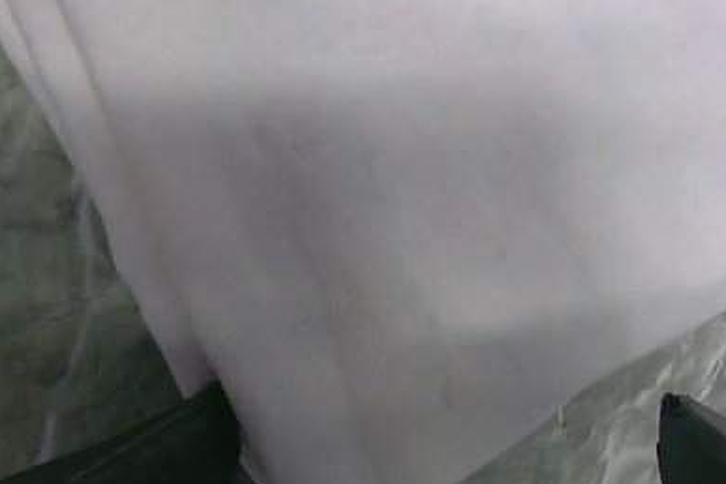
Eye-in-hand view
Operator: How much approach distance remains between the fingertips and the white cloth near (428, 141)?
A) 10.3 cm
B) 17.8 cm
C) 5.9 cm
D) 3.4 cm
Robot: D
